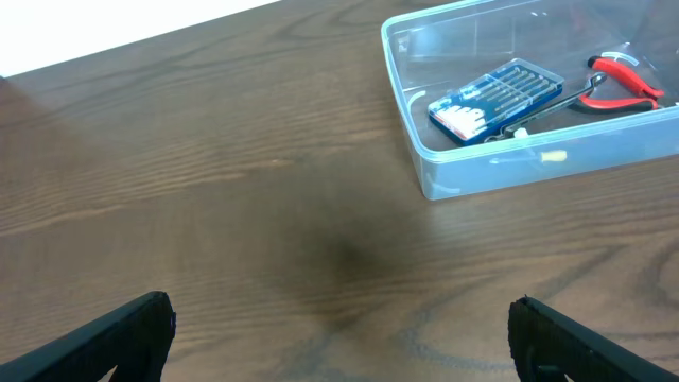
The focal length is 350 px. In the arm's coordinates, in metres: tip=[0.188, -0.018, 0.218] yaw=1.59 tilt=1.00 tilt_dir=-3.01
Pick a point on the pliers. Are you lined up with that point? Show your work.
Pliers: pixel (640, 101)
Where the gripper would land, going straight down: (384, 367)
Gap right in the image ≈ 0.282 m
Gap up in the image ≈ 0.248 m
Image right, in the arm's axes = (cos(yaw), sin(yaw)) = (cos(1.59), sin(1.59)) = (-0.019, 1.000)
Image up, in the arm's axes = (-sin(yaw), cos(yaw)) = (-1.000, -0.019)
Move = gap right * image right + gap up * image up = 0.282 * (-0.019, 1.000) + 0.248 * (-1.000, -0.019) = (-0.253, 0.277) m
New position = tip + move = (0.188, -0.018) + (-0.253, 0.277) = (-0.065, 0.259) m
Length of the move = sqrt((-0.253)^2 + 0.277^2) = 0.375 m
Lined up (within 0.02 m)? 0.375 >= 0.02, so no
